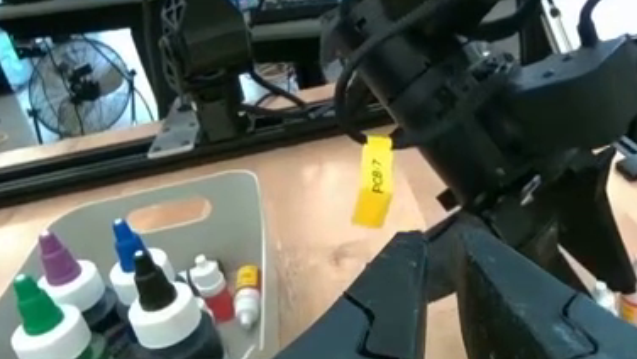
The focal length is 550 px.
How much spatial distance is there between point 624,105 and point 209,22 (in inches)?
16.62

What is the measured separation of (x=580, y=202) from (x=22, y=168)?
60.1cm

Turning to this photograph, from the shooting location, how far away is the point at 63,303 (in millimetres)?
270

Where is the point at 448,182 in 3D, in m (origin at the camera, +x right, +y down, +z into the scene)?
(0.063, 0.001, 0.259)

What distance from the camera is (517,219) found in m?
0.229

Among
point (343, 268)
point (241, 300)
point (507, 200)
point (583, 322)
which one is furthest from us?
point (343, 268)

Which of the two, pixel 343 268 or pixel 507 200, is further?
pixel 343 268

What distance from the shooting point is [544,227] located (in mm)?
231

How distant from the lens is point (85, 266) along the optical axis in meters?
0.286

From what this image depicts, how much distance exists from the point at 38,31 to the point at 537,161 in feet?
3.565

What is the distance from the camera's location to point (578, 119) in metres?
0.210

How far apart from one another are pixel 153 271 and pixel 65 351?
0.166ft

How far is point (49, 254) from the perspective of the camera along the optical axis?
0.271 meters

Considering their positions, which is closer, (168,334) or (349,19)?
(168,334)

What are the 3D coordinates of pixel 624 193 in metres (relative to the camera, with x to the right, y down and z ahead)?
(0.234, 0.012, 0.396)

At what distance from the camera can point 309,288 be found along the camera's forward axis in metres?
0.389

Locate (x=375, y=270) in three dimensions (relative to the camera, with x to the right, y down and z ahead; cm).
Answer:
(0.9, 1.4, 8.5)

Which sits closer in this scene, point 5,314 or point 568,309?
point 568,309

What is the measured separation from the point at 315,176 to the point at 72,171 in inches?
10.80

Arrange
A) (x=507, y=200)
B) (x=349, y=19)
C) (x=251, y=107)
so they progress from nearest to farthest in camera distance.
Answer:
(x=507, y=200), (x=349, y=19), (x=251, y=107)

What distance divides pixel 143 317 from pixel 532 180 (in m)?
0.178

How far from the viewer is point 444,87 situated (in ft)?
0.795

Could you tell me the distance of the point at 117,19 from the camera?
1.006 metres
